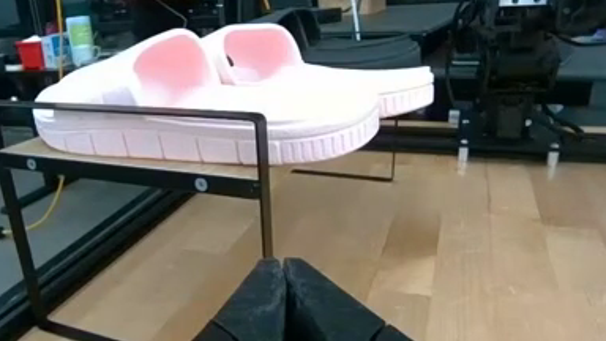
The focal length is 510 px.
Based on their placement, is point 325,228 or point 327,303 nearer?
point 327,303

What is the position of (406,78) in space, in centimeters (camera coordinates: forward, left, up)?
(35.4, -6.7, 6.1)

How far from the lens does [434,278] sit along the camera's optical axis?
1.462 ft

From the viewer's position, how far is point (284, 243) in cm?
50.8

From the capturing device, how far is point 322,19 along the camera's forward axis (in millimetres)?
1184

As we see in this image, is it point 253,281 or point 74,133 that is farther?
point 74,133

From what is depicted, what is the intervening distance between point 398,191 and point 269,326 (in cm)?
57.0

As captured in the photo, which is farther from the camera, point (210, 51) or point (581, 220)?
point (581, 220)

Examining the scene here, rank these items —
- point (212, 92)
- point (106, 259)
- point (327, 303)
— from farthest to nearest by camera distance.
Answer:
point (106, 259) > point (212, 92) > point (327, 303)

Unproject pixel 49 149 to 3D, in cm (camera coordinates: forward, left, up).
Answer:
(32.5, 17.0, 1.5)

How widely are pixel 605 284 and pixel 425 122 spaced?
471mm

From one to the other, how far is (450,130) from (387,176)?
175 mm

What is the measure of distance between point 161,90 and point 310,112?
0.103 metres

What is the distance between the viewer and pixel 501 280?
0.443 meters

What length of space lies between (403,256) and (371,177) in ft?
0.667

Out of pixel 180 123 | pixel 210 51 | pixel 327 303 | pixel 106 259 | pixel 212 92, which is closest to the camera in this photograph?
pixel 327 303

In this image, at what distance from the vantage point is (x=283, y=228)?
21.36 inches

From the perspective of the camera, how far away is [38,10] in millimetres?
3818

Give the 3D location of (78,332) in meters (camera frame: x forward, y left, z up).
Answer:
(0.374, 0.175, -0.126)

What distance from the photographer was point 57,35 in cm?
228.4

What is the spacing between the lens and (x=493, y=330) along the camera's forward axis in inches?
14.94

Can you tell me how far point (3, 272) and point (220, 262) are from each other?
203.8 centimetres

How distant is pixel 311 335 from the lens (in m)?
0.076
